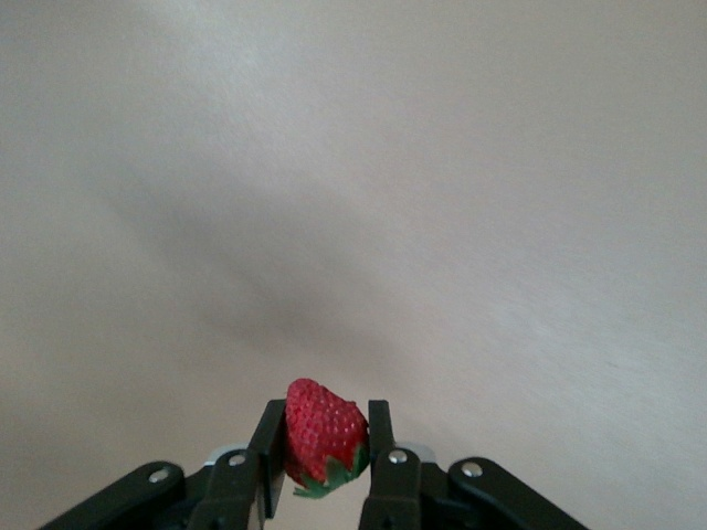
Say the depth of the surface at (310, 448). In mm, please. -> 128
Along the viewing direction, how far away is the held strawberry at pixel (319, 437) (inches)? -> 5.1
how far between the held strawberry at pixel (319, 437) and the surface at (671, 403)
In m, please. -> 0.198
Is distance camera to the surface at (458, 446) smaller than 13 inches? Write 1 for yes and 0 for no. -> 1
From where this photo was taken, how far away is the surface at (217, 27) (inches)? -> 10.0
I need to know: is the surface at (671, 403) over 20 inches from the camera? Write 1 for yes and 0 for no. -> 0
